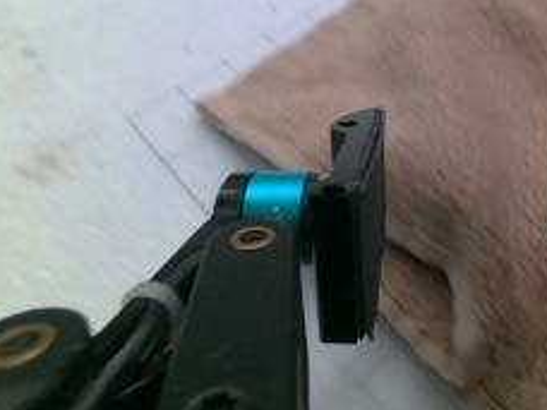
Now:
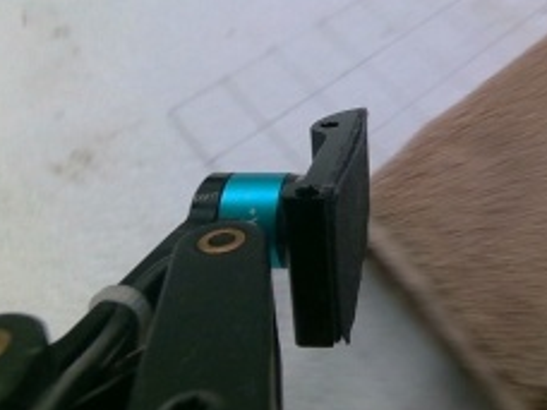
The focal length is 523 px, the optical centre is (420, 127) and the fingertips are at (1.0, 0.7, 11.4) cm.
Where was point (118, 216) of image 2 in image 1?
[80, 211]
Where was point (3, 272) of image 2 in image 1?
out of view
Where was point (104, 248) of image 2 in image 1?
[68, 240]
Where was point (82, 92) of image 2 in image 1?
[48, 104]
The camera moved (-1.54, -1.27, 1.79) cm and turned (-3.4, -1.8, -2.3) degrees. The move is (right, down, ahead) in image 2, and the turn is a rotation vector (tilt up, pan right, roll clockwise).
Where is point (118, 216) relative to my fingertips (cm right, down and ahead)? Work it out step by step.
In image 1: (80, 211)
Lens distortion: small
With the camera's turn undone = (80, 211) rotated by (3.4, 1.8, 2.3) degrees = (103, 165)
Disparity in y = 165 − 216 = -51 px
Pixels from centre = 165 − 127 = 38 px
Depth = (focal length × move down − pixels from centre × move ahead) ÷ disparity = (523 × (-1.27) − 38 × 1.79) ÷ (-51) = (-664.21 − 68.02) ÷ (-51) = -732.23 ÷ (-51) = 14.4 cm
Right of the camera = (x − centre x) × depth ÷ focal length = (118 − 420) × 14.4 ÷ 523 = -8.3 cm
Down from the camera = (y − centre y) × depth ÷ focal length = (216 − 127) × 14.4 ÷ 523 = 2.5 cm
From the fingertips = (right, down, depth) − fingertips = (-8.3, 2.5, 14.4) − (1.0, 0.7, 11.4) = (-9.3, 1.8, 3.0) cm
Would the fingertips close on that exact spot? no
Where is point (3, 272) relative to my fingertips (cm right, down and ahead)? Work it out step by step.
In image 1: out of view, so can't triangulate
Estimated depth ≈ 13.2 cm
Right of the camera ≈ -10.7 cm
Down from the camera ≈ 3.7 cm
From the fingertips = (right, down, depth) − fingertips = (-10.7, 3.7, 13.2) − (1.0, 0.7, 11.4) = (-11.7, 3.0, 1.8) cm
Would the fingertips close on that exact spot? no
